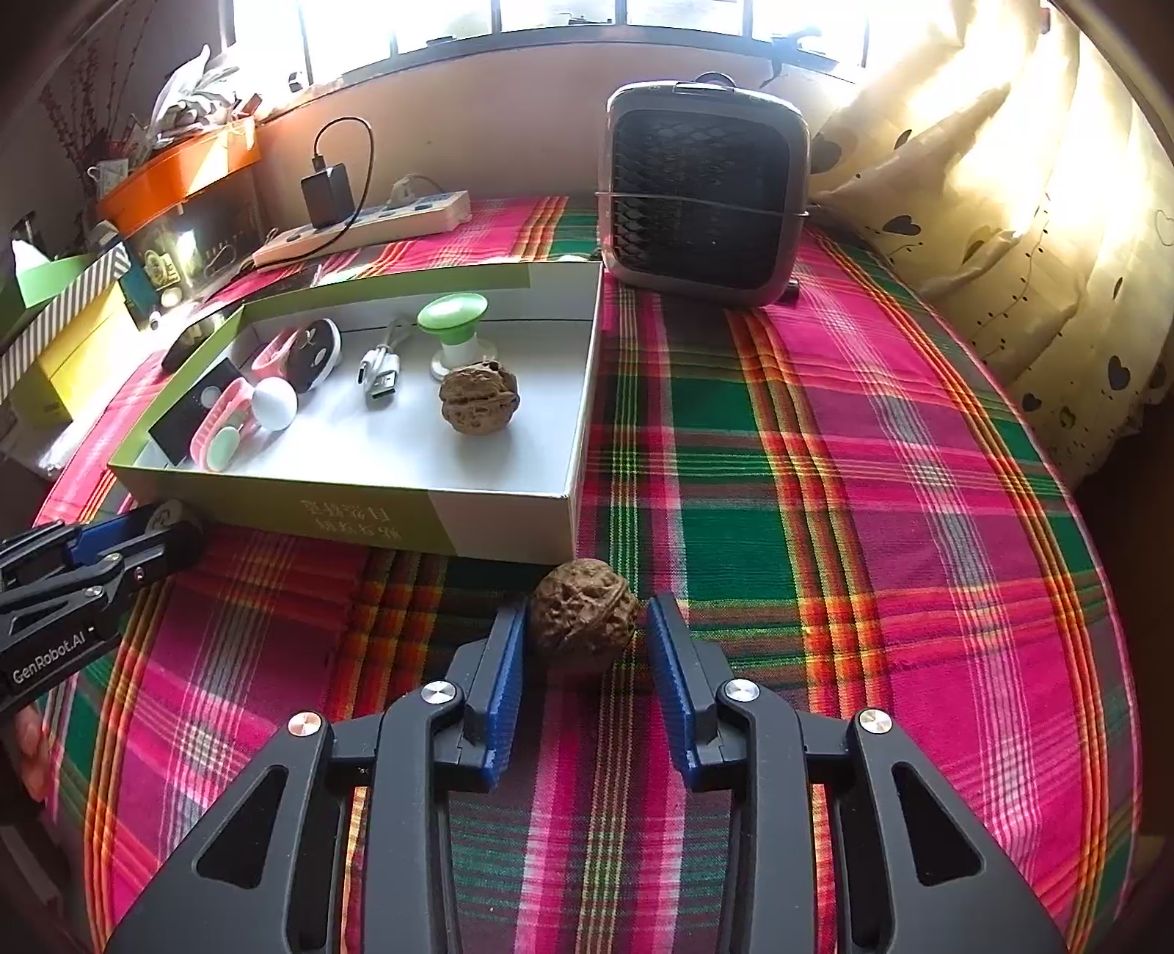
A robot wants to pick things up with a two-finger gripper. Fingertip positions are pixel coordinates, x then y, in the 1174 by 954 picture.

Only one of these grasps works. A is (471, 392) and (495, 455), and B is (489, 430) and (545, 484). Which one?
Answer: A

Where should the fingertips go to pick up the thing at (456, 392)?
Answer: [[406, 449], [565, 401]]

